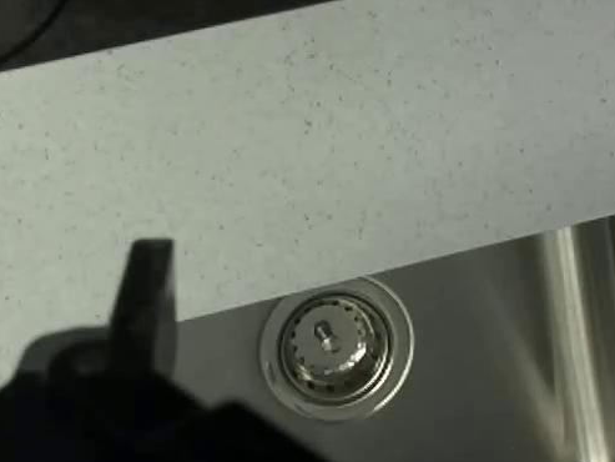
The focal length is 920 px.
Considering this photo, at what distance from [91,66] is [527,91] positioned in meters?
0.237

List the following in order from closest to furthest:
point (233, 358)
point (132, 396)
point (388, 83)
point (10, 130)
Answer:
1. point (132, 396)
2. point (10, 130)
3. point (388, 83)
4. point (233, 358)

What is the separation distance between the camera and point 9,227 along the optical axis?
0.470 meters

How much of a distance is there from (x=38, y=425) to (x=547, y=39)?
1.463ft

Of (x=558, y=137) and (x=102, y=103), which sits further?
(x=558, y=137)

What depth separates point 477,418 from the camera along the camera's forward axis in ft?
2.350

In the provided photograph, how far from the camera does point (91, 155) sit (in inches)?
18.52

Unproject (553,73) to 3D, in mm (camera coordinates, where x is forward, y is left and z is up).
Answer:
(511, -135, 88)

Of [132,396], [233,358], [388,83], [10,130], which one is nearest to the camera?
[132,396]

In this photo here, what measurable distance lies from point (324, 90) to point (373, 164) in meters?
0.049

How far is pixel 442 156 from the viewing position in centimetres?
50.9

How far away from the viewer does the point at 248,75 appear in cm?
47.8

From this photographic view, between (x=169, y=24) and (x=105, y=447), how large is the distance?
4.286 ft

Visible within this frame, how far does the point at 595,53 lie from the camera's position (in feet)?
1.685

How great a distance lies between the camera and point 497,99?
0.508 metres

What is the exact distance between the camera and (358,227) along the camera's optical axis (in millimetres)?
509

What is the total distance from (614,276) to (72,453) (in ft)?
1.987

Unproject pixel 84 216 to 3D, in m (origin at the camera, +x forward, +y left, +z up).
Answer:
(0.477, 0.118, 0.008)

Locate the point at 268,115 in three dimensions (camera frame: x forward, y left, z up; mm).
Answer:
(485, 21, 62)

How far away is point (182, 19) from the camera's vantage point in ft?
4.444

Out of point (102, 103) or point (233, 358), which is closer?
point (102, 103)

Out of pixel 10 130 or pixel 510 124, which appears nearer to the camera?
pixel 10 130

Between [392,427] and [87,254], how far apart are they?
31.6 centimetres
